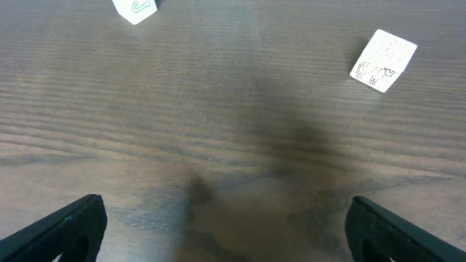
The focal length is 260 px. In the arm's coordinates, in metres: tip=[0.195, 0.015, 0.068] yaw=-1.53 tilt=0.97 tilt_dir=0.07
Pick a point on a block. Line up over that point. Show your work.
Block: pixel (387, 53)
Where the gripper would land: (226, 233)
Error right in the image ≈ 0.119 m
Error up in the image ≈ 0.117 m
Image right, in the arm's axes = (cos(yaw), sin(yaw)) = (cos(-1.53), sin(-1.53)) = (0.041, -0.999)
Image up, in the arm's axes = (-sin(yaw), cos(yaw)) = (0.999, 0.041)
Move = error right × image right + error up × image up = 0.119 × (0.041, -0.999) + 0.117 × (0.999, 0.041) = (0.122, -0.114) m
Goal = tip + move = (0.195, 0.015) + (0.122, -0.114) = (0.317, -0.099) m
Length of the move = √(0.122² + (-0.114)²) = 0.167 m
Lined up before the move (within 0.02 m)? 0.167 ≥ 0.02, so no
